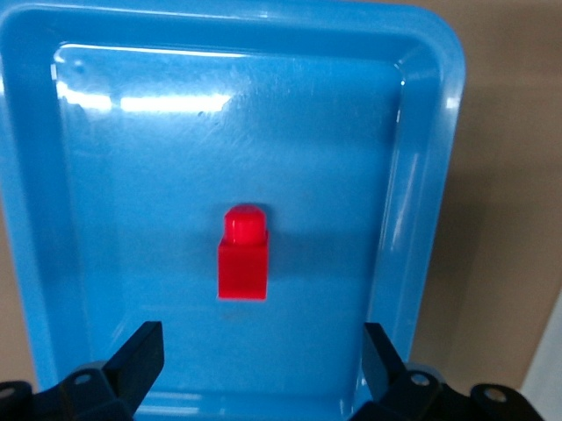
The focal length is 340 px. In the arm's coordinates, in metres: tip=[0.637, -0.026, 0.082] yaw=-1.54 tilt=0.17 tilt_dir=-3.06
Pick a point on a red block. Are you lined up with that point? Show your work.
Red block: at (243, 254)
Where the gripper would land: (266, 289)
Error right in the picture ≈ -0.013 m
Error up in the picture ≈ 0.023 m
Picture right, in the arm's axes = (cos(yaw), sin(yaw)) = (cos(-1.54), sin(-1.54)) = (0.031, -1.000)
Picture up, in the arm's axes = (-sin(yaw), cos(yaw)) = (1.000, 0.031)
Move = error right * picture right + error up * picture up = -0.013 * (0.031, -1.000) + 0.023 * (1.000, 0.031) = (0.023, 0.014) m
Target = tip + move = (0.637, -0.026) + (0.023, 0.014) = (0.660, -0.012) m
Length of the move = sqrt(0.023^2 + 0.014^2) = 0.027 m
Lined up (within 0.02 m)? 0.027 >= 0.02, so no
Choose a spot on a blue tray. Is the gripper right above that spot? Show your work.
Blue tray: at (421, 175)
Where the gripper would land: (266, 289)
Error right in the picture ≈ 0.095 m
Error up in the picture ≈ 0.070 m
Picture right, in the arm's axes = (cos(yaw), sin(yaw)) = (cos(-1.54), sin(-1.54)) = (0.031, -1.000)
Picture up, in the arm's axes = (-sin(yaw), cos(yaw)) = (1.000, 0.031)
Move = error right * picture right + error up * picture up = 0.095 * (0.031, -1.000) + 0.070 * (1.000, 0.031) = (0.073, -0.093) m
Target = tip + move = (0.637, -0.026) + (0.073, -0.093) = (0.710, -0.119) m
Length of the move = sqrt(0.073^2 + (-0.093)^2) = 0.118 m
Lined up (within 0.02 m)? 0.118 >= 0.02, so no
